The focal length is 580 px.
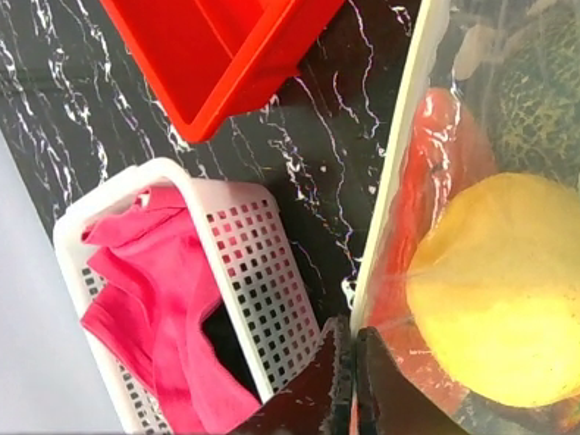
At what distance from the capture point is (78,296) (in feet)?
1.95

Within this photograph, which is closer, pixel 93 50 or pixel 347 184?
pixel 347 184

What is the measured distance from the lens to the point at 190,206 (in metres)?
0.41

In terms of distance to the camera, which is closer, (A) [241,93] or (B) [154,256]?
(A) [241,93]

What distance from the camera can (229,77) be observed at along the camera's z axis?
1.269 ft

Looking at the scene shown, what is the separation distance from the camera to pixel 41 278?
0.91 m

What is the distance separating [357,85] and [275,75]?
6.1 centimetres

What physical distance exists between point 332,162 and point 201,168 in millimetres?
168

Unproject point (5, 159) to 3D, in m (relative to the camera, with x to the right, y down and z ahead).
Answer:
(-0.425, -0.085, 0.926)

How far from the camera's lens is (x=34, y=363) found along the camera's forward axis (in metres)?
0.86

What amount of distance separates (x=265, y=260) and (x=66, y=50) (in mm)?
401

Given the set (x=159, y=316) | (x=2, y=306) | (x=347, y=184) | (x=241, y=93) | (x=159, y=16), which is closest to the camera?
(x=241, y=93)

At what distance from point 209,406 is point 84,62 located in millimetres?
425

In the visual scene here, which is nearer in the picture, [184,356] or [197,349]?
[197,349]

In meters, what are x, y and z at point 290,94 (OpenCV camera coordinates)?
(0.001, -0.095, 0.461)

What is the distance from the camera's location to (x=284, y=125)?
1.554 ft

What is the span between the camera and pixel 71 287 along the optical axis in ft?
1.95

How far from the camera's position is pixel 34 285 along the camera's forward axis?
898 mm

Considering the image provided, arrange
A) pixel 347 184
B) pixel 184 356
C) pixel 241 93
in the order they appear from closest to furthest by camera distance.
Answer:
pixel 241 93 → pixel 347 184 → pixel 184 356

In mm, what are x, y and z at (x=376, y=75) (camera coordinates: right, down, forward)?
(60, -97, 397)

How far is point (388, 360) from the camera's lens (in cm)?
10.9

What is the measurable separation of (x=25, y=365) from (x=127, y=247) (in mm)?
417

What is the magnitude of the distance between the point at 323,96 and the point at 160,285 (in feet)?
0.87
